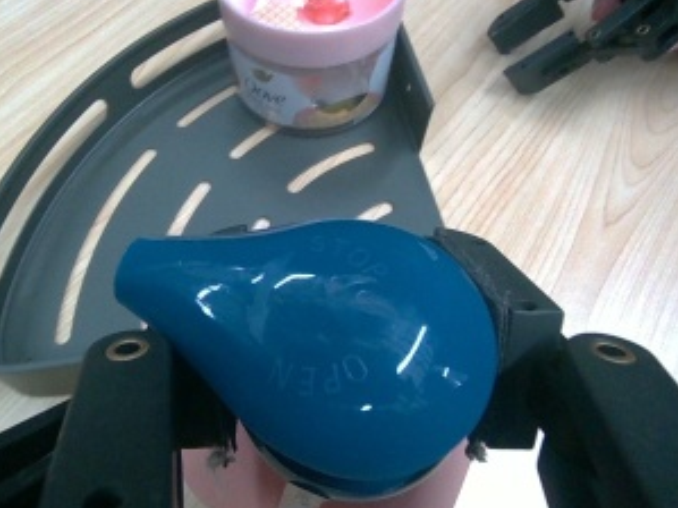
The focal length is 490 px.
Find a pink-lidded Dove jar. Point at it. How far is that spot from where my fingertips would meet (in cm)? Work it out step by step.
Where the fingertips would meet: pixel (337, 284), depth ~ 11.4 cm
Pink-lidded Dove jar: pixel (309, 28), depth ~ 22.4 cm
Forward = object depth - fingertip depth = 22.4 - 11.4 = 11.0 cm
Right of the fingertips ~ -0.3 cm
Down from the fingertips ~ -10.9 cm
Distance = sqrt(forward**2 + right**2 + down**2) = sqrt(11.0**2 + (-0.3)**2 + (-10.9)**2) = 15.5 cm
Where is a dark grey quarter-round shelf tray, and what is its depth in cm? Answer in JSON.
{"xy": [153, 159], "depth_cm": 27.8}
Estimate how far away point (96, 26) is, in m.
0.34
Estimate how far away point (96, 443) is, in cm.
5.6
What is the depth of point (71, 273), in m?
0.25
